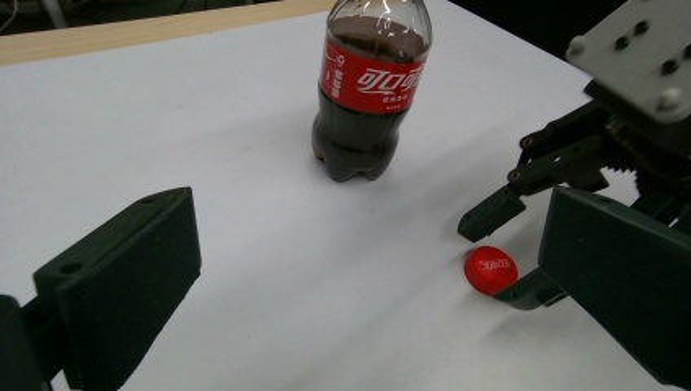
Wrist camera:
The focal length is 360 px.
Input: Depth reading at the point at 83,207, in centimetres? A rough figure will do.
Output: roughly 21 centimeters
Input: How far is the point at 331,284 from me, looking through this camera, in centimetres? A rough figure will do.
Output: roughly 20 centimeters
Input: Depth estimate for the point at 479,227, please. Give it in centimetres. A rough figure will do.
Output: roughly 22 centimeters
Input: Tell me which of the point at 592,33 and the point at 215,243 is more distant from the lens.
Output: the point at 215,243
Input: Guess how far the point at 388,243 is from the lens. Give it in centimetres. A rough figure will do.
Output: roughly 23 centimeters
